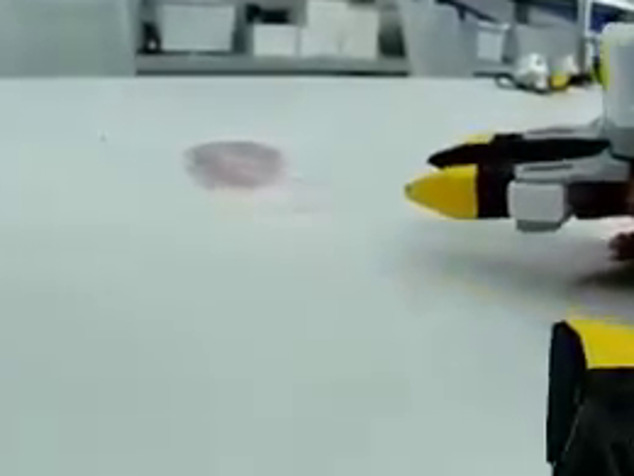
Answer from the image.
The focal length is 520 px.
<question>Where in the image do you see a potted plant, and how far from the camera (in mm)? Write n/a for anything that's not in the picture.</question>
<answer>n/a</answer>
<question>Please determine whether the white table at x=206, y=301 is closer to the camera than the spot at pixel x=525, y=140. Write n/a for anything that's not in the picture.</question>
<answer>Yes.</answer>
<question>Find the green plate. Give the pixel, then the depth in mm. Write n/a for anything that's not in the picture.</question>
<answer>n/a</answer>
